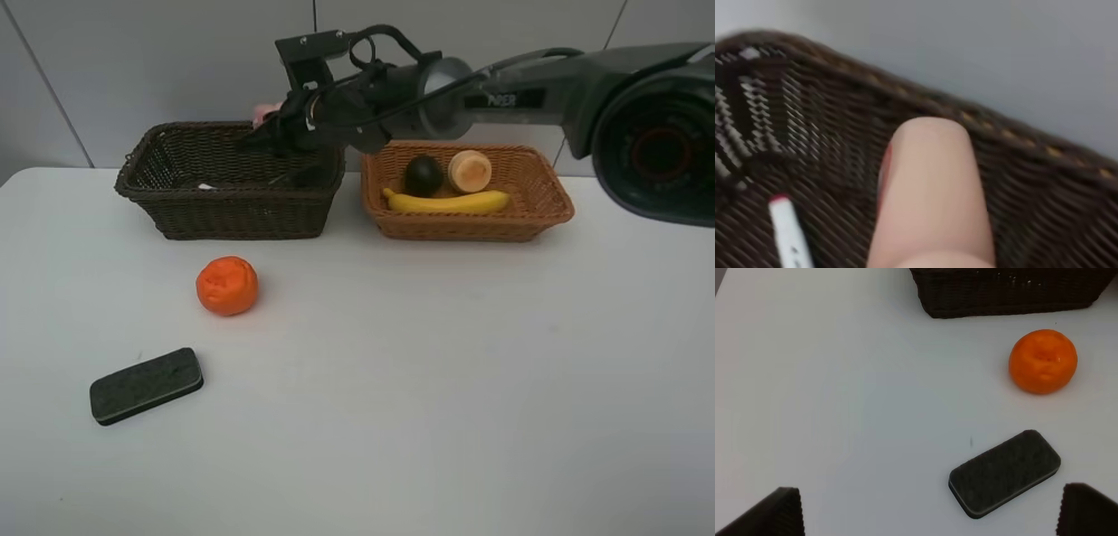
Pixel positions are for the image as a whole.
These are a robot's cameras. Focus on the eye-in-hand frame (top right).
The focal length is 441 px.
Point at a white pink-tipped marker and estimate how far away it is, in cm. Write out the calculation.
Position in the image: (794, 261)
Edge pixels: (781, 265), (811, 258)
Size in the image = √((811 - 781)² + (265 - 258)²) = 31 px
Physical size ≈ 1.7 cm
Distance from the camera = focal length · physical size / size in the image = 441 · 1.7 / 31 = 24.2 cm
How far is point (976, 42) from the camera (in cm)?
20.9
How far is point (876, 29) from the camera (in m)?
0.24
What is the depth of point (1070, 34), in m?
0.18
